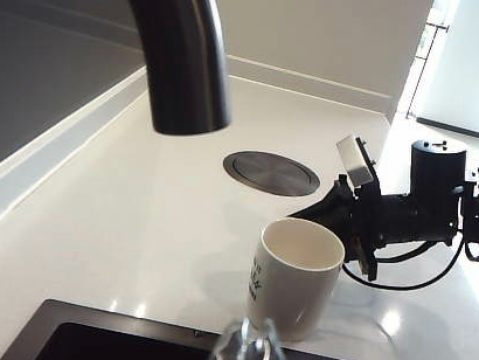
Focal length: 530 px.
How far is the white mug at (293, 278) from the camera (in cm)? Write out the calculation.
Actual size ≈ 8.2 cm
Opposite edges: (252, 264), (331, 292)
Size in the image = √((331 − 252)² + (292 − 264)²) = 84 px
Distance from the camera = focal length × actual size ÷ size in the image = 530 × 8.2 ÷ 84 = 51.7 cm
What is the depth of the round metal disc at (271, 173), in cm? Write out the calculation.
Actual size ≈ 16.2 cm
Opposite edges: (225, 158), (315, 188)
Size in the image = √((315 − 225)² + (188 − 158)²) = 95 px
Distance from the camera = focal length × actual size ÷ size in the image = 530 × 16.2 ÷ 95 = 90.4 cm
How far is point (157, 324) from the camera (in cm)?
49.3
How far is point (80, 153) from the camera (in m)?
0.793
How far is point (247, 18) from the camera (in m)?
1.379
